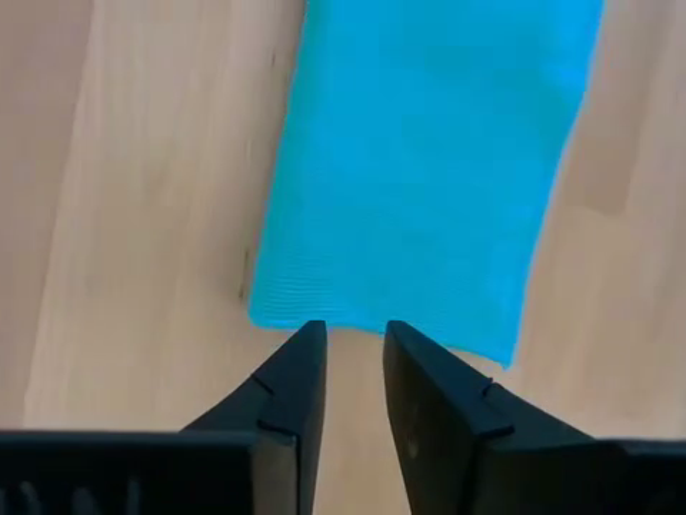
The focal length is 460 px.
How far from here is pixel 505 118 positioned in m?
0.229

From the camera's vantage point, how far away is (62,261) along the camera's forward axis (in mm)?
166

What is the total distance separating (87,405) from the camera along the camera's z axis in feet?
0.572

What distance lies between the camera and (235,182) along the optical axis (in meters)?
0.188

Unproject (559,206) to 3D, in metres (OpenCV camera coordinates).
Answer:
(0.116, -0.027, 0.255)

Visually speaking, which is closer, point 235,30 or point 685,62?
point 235,30

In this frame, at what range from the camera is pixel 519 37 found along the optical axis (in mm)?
226

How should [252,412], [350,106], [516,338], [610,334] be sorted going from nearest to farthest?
[252,412] → [350,106] → [516,338] → [610,334]

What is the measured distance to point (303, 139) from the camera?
19.3cm

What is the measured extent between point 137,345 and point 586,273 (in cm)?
23.8

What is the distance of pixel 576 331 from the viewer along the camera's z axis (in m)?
0.270

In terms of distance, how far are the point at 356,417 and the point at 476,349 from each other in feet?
0.230

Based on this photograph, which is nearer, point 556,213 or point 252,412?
point 252,412

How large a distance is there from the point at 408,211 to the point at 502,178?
55mm

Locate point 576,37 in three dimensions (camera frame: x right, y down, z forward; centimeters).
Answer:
(11.7, -11.1, 24.0)

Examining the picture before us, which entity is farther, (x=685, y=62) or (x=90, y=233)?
(x=685, y=62)

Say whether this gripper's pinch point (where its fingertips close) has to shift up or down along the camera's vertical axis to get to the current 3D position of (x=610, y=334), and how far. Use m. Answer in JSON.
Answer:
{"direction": "down", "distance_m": 0.025}

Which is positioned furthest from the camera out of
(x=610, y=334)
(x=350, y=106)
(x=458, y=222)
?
(x=610, y=334)

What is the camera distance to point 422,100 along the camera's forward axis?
211 millimetres

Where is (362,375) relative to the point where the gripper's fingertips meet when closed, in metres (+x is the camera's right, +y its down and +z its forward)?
(0.006, 0.036, 0.110)

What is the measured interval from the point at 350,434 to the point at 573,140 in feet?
0.631

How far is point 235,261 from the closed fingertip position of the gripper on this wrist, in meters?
0.097

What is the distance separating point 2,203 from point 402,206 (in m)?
0.159

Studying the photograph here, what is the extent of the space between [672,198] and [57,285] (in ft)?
1.089

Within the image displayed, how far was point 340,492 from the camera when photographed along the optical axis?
0.221 m

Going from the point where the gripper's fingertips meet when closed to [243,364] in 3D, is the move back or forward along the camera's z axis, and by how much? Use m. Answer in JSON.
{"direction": "forward", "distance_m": 0.087}

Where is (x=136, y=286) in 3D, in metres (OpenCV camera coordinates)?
(-0.082, 0.012, 0.177)
